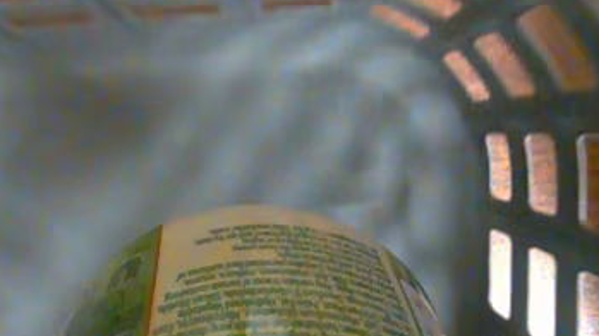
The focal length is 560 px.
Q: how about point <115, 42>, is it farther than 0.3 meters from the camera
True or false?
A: False
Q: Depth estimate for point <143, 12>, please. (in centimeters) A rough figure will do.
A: 17 centimeters
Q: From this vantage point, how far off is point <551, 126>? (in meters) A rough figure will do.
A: 0.13 meters
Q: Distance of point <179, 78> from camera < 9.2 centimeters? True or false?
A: False
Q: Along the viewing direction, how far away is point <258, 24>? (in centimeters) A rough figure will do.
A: 17 centimeters
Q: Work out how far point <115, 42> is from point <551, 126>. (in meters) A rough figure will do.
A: 0.13 meters
